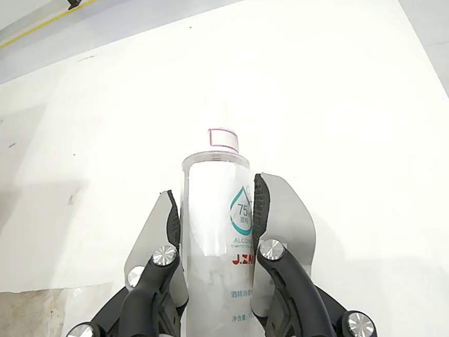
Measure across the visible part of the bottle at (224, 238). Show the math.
Real size ≈ 3.0 cm
Opposite edges: (181, 239), (251, 238)
Size in the image = √((251 - 181)² + (239 - 238)²) = 70 px
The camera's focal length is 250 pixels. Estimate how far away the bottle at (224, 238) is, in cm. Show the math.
Depth = focal length · real size / size in the image = 250 · 3.0 / 70 = 10.7 cm
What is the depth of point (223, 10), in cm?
27.7
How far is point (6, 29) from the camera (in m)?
2.659
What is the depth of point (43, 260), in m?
0.196
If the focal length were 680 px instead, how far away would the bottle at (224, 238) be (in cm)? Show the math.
Depth = focal length · real size / size in the image = 680 · 3.0 / 70 = 29.1 cm
